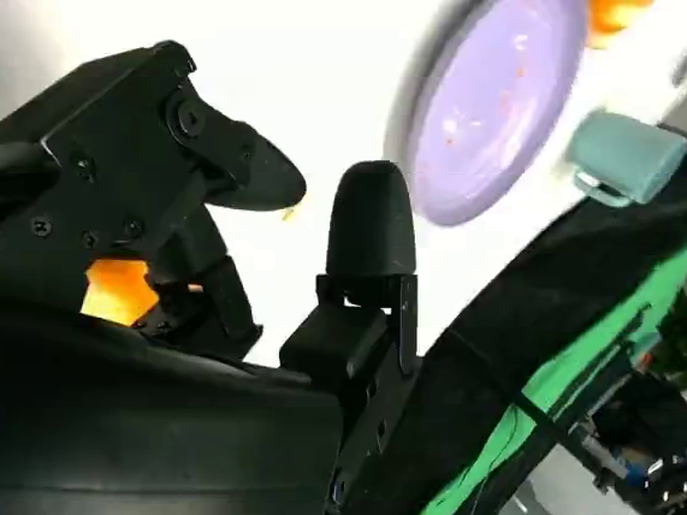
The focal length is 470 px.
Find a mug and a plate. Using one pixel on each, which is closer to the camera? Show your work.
Mug: pixel (625, 157), depth: about 50.4 cm
Plate: pixel (485, 107), depth: about 37.7 cm
Compare the depths: 37.7 < 50.4
Closer: plate
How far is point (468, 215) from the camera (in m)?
0.430
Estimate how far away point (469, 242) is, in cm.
52.3
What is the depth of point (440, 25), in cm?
29.2
